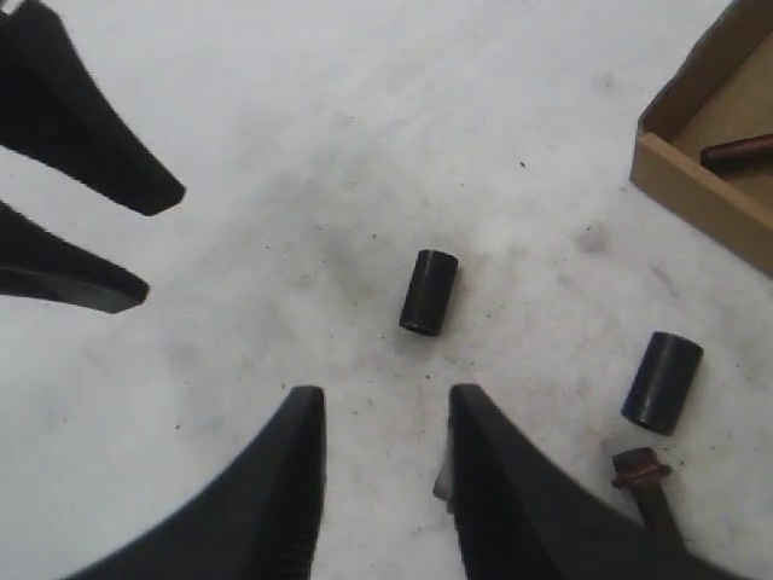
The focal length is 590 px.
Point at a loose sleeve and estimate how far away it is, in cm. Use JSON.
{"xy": [428, 291], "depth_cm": 23.9}
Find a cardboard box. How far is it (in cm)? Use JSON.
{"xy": [702, 198], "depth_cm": 21.6}
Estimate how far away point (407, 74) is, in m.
0.294
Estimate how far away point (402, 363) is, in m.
0.247
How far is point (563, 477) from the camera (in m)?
0.083
